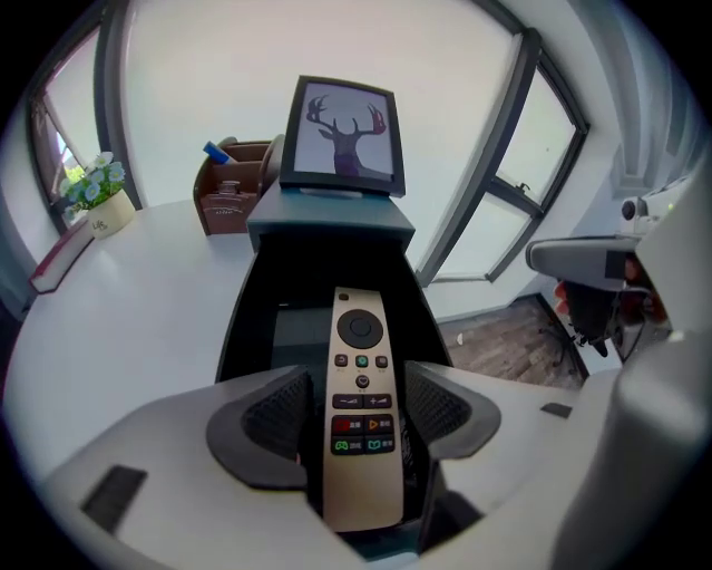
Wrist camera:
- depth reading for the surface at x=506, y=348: 102.5 cm
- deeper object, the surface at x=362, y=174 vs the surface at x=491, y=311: The surface at x=491, y=311
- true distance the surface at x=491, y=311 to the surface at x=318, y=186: 170.9 cm
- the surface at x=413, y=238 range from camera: 95.5 cm
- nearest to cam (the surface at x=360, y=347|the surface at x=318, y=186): The surface at x=360, y=347
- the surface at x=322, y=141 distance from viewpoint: 16.3 cm
